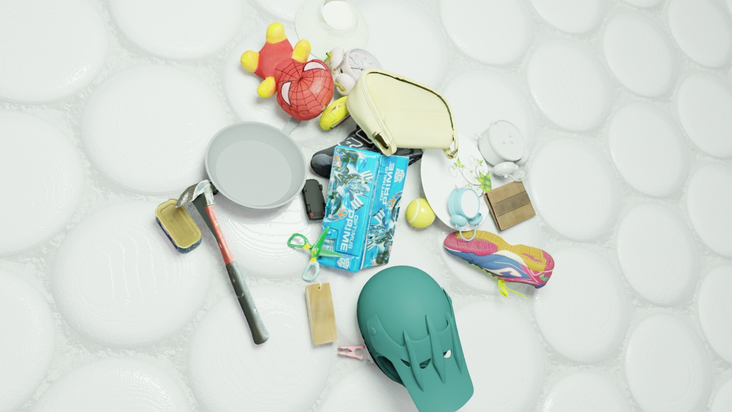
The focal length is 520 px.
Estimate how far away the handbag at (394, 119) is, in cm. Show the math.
Edge pixels: (348, 111), (451, 111)
Real size parallel to the image plane ≈ 21.3 cm
Size in pixels = 451 - 348 = 103 px
Distance = focal length × real size / size in pixels = 520 × 21.3 / 103 = 107.5 cm
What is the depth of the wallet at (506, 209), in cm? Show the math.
Edge pixels: (499, 186), (516, 224)
Real size parallel to the image plane ≈ 9.8 cm
Size in pixels = √((516 - 499)² + (224 - 186)²) = 42 px
Distance = focal length × real size / size in pixels = 520 × 9.8 / 42 = 121.3 cm
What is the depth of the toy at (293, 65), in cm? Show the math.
Edge pixels: (246, 50), (318, 116)
Real size parallel to the image plane ≈ 19.9 cm
Size in pixels = √((318 - 246)² + (116 - 50)²) = 98 px
Distance = focal length × real size / size in pixels = 520 × 19.9 / 98 = 105.6 cm
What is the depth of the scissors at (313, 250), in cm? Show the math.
Edge pixels: (293, 233), (313, 280)
Real size parallel to the image plane ≈ 10.2 cm
Size in pixels = √((313 - 293)² + (280 - 233)²) = 51 px
Distance = focal length × real size / size in pixels = 520 × 10.2 / 51 = 104.0 cm
